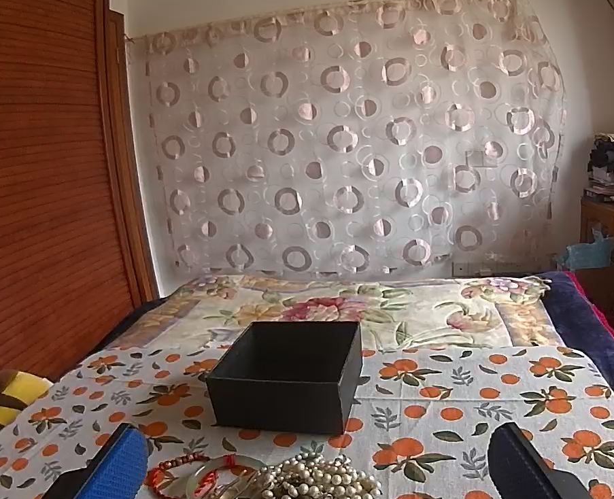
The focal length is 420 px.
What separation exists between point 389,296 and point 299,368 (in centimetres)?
94.6

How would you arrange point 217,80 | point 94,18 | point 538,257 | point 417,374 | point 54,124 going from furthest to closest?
point 217,80, point 538,257, point 94,18, point 54,124, point 417,374

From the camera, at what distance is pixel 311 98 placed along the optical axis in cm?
209.0

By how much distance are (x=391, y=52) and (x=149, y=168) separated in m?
1.499

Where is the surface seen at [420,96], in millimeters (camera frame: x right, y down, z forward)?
(562, -789, 1980)

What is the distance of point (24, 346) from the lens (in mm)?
899

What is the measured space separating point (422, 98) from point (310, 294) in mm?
1208

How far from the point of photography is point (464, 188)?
2044 mm

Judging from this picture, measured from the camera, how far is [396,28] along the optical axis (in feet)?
6.292

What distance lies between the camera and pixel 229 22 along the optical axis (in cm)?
206.6

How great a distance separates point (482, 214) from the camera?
2046 millimetres

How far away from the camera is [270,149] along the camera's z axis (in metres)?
2.192

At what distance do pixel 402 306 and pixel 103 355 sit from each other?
941 mm

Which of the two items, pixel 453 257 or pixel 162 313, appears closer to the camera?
pixel 162 313

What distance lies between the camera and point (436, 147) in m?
2.027

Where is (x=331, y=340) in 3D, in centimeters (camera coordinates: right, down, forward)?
(2.6, 9.8, 44.6)
